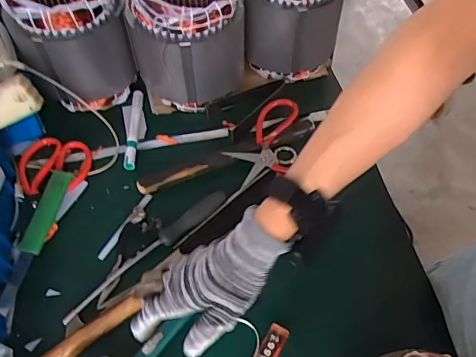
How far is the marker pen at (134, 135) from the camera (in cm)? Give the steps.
Opposite edges: (140, 90), (127, 171)
Physical span across the line of sight ~ 11.7 cm
Span in the image = sqrt((140 - 127)**2 + (171 - 90)**2) = 82 px
Focal length ~ 430 px
Distance from the camera = focal length * physical span / span in the image = 430 * 11.7 / 82 = 61.4 cm
